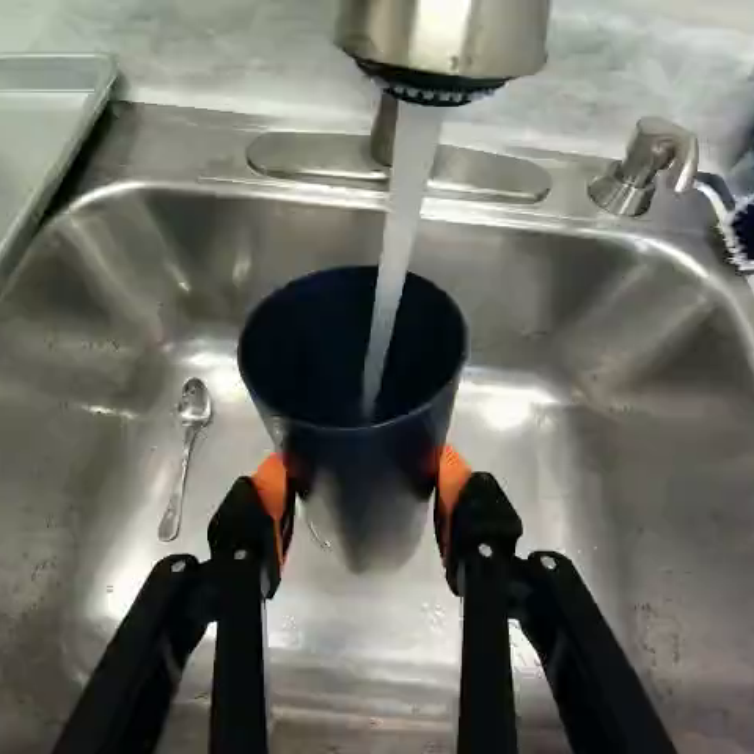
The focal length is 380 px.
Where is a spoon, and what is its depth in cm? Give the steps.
Location: (193, 407)
Endpoints: (174, 538), (199, 381)
Apparent size = sqrt((199 - 174)^2 + (538 - 381)^2) = 159 px
Real size: about 16.8 cm
Depth = focal length * real size / apparent size = 380 * 16.8 / 159 = 40.2 cm
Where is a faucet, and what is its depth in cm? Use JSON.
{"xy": [662, 145], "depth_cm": 27.4}
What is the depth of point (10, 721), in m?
0.244
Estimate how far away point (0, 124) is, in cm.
31.8
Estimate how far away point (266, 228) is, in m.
0.327
